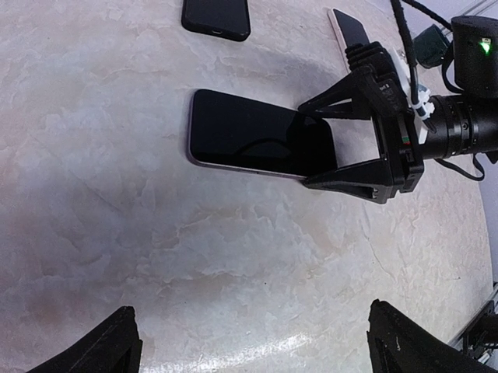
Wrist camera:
by how far is the black phone case seen at (x=216, y=17) above or below the gripper axis in the wrist cam image
Options: down 137mm | up 137mm
Answer:
up 137mm
Identify whether the black phone case seen at (x=216, y=17) is left or right of the gripper in the image.
Options: right | left
Answer:
left
Compute the distance along the gripper's forward axis from the finger tips to the black phone case seen at (x=216, y=17).
Options: 241mm | 82mm | 140mm
Answer:
241mm
